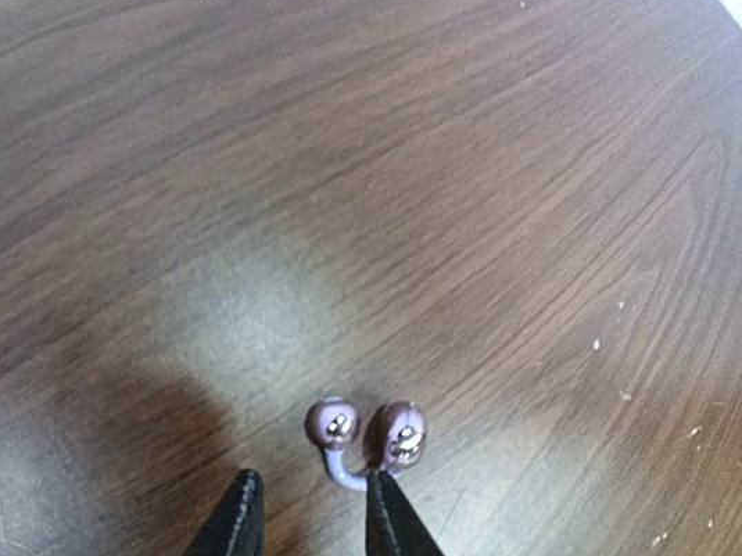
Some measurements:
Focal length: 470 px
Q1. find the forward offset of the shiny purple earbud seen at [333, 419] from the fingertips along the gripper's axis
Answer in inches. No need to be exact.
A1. 1 in

